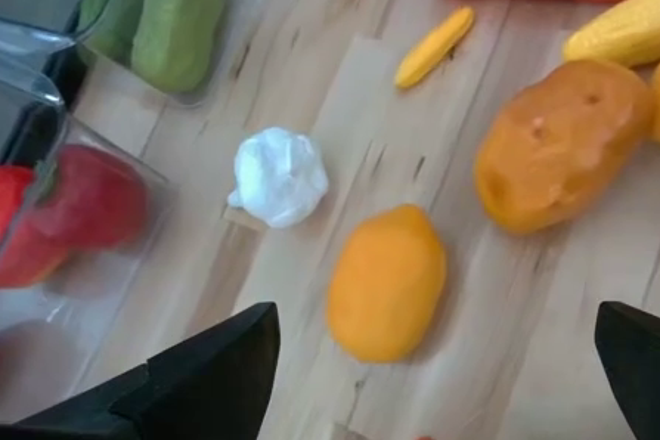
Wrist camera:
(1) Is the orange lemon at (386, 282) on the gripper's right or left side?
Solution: Left
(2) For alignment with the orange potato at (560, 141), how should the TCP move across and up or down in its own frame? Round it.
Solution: Right by 6 centimeters, up by 3 centimeters
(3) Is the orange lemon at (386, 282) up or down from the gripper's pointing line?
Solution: Down
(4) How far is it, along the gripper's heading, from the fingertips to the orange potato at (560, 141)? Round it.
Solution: 12 centimeters
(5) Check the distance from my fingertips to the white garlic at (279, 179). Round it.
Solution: 18 centimeters
